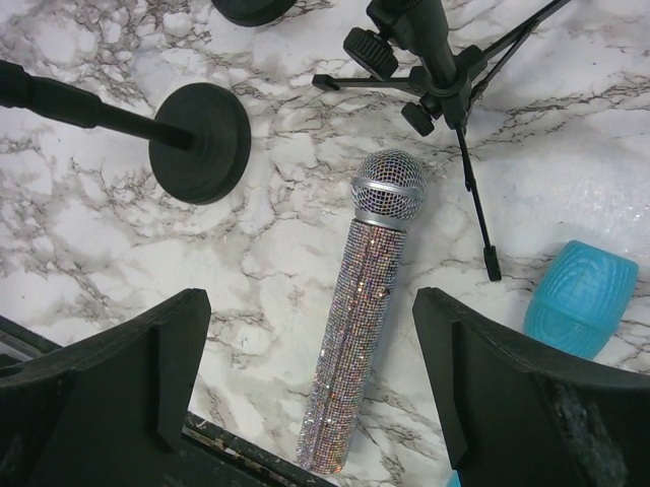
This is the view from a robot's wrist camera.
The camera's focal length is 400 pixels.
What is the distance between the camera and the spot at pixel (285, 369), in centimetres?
33.8 cm

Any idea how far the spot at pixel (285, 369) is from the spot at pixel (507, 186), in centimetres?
22.4 cm

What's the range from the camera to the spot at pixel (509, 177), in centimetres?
26.2 cm

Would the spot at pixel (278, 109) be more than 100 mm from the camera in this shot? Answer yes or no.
Yes

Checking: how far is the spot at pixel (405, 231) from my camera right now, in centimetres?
26.6 cm

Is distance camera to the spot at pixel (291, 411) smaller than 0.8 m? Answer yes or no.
Yes

